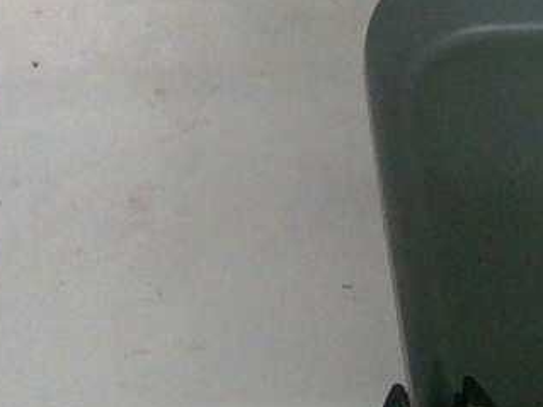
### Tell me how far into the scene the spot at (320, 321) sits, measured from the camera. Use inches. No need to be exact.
about 8 inches

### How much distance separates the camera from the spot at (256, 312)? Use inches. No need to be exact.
about 8 inches

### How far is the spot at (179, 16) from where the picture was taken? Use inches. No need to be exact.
about 12 inches

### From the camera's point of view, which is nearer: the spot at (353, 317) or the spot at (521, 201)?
the spot at (521, 201)

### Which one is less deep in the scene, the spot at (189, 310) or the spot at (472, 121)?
the spot at (472, 121)

